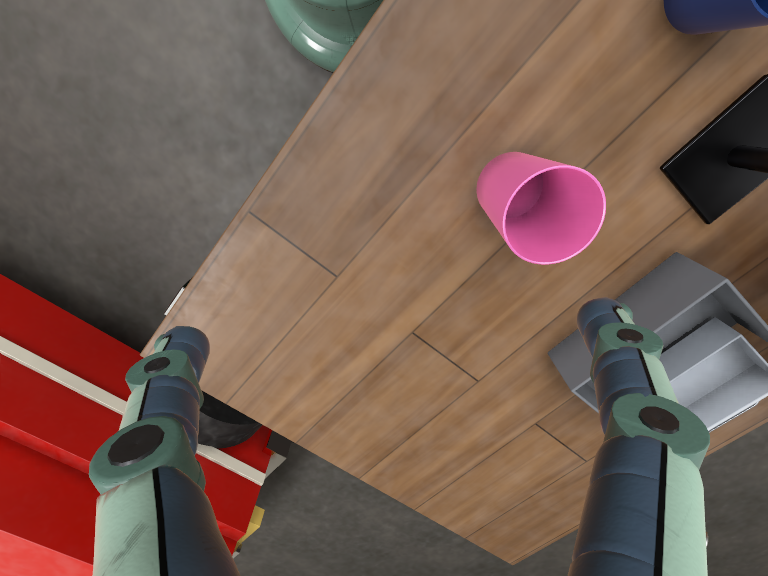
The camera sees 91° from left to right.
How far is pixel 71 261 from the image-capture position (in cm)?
143.3

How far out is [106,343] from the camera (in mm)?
1288

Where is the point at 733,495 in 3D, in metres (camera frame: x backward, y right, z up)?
(-2.004, 1.841, -1.093)

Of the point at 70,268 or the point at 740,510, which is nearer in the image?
the point at 70,268

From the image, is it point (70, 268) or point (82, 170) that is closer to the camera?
point (82, 170)

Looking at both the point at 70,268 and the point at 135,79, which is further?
the point at 70,268

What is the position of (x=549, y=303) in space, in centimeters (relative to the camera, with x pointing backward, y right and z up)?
(-50.0, 21.7, -2.0)

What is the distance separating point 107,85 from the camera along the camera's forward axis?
1.171 m

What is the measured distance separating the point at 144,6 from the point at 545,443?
4.876ft

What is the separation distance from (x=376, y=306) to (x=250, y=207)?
19.7 centimetres

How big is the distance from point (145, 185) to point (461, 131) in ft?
4.217

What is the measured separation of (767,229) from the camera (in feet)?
1.488

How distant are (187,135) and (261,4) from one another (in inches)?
17.76

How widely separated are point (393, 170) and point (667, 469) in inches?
16.13

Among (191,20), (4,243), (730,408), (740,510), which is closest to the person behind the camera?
(730,408)

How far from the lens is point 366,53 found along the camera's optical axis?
0.376 meters

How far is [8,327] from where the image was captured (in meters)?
1.119

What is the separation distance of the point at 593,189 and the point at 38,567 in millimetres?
1405

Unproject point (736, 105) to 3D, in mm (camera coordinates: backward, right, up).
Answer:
(-388, 359, 186)

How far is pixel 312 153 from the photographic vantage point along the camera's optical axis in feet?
1.373

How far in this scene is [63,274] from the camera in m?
1.457

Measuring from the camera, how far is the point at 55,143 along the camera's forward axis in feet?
4.090

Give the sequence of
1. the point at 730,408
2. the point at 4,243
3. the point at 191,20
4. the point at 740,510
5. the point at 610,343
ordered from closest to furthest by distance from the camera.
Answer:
1. the point at 610,343
2. the point at 730,408
3. the point at 191,20
4. the point at 4,243
5. the point at 740,510
